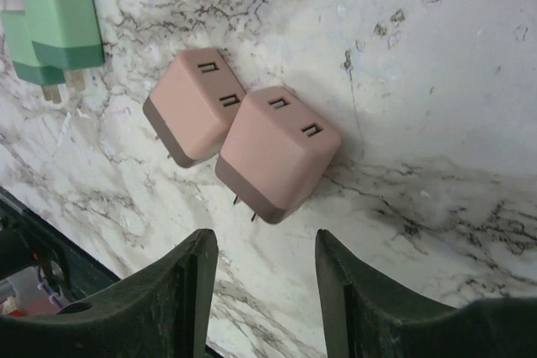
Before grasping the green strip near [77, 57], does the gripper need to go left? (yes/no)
yes
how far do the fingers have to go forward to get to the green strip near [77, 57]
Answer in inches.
4.8 inches
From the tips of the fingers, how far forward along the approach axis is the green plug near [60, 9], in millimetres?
128 millimetres
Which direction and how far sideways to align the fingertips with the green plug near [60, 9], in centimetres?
11.7 centimetres left
